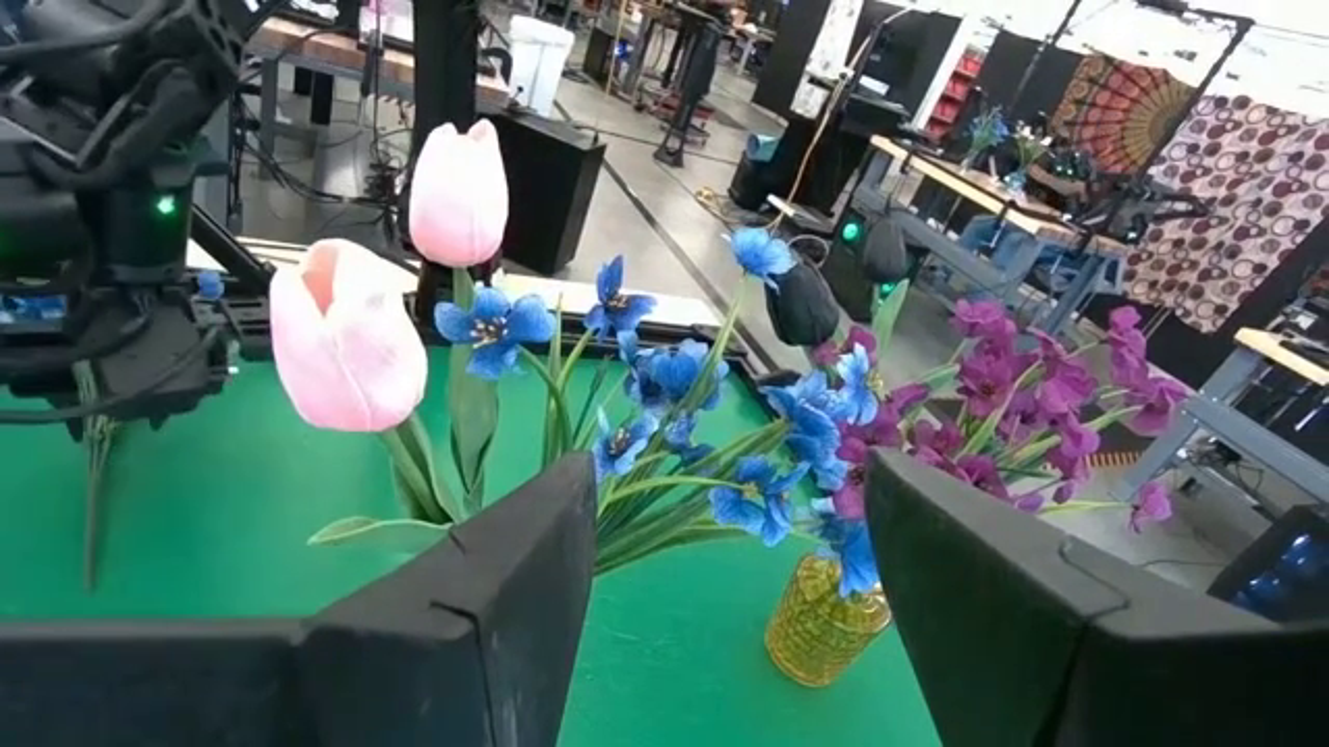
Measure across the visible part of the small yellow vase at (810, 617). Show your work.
Real size ≈ 6.4 cm
Edges: (782, 598), (861, 652)
Size in pixels = √((861 − 782)² + (652 − 598)²) = 96 px
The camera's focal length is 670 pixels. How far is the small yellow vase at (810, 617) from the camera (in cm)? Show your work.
Depth = focal length × real size / size in pixels = 670 × 6.4 / 96 = 44.7 cm
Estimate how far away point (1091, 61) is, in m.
3.52
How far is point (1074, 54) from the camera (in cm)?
355.9
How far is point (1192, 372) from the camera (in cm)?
389.6
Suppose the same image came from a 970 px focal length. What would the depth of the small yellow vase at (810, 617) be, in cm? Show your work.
Depth = focal length × real size / size in pixels = 970 × 6.4 / 96 = 64.7 cm
